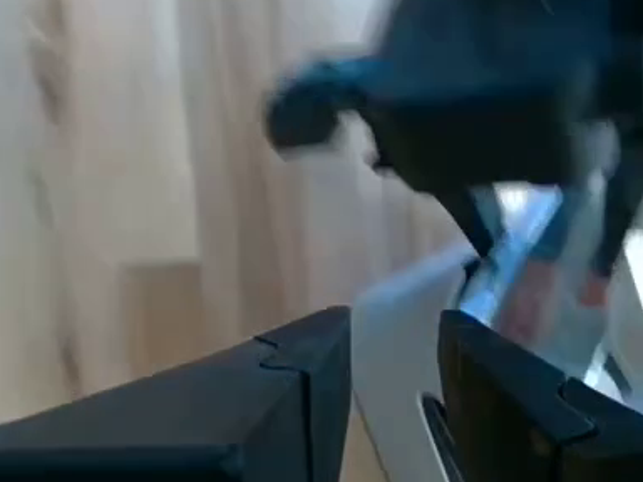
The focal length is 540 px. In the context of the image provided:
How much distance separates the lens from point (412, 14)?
0.13 m

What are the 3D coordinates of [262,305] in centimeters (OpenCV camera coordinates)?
(-2.6, 2.9, 24.4)

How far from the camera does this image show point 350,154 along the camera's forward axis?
0.930 ft

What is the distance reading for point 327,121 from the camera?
19.6 cm

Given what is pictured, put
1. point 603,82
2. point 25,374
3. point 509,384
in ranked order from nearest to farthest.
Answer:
point 509,384 → point 603,82 → point 25,374

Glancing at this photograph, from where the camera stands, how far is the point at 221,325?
23.4cm

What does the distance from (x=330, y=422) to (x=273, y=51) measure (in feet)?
0.74

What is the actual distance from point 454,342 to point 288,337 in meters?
0.03

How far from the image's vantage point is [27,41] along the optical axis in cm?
20.9

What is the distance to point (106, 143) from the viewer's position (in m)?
0.22

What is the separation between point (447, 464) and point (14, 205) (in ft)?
0.67

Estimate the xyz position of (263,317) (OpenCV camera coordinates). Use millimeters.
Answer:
(-25, 34, 244)

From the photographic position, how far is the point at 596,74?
0.352 ft

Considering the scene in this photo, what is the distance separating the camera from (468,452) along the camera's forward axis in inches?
3.38

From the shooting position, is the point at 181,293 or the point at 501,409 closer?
the point at 501,409

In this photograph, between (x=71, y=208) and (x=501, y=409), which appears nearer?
(x=501, y=409)

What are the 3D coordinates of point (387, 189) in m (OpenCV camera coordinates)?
(0.036, -0.028, 0.293)

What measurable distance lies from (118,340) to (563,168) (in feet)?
0.56

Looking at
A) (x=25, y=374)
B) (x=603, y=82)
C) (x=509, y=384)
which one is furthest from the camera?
(x=25, y=374)

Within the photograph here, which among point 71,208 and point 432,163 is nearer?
point 432,163

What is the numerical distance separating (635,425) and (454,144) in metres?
0.07

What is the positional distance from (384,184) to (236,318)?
110 mm

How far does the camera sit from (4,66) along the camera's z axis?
0.20 meters
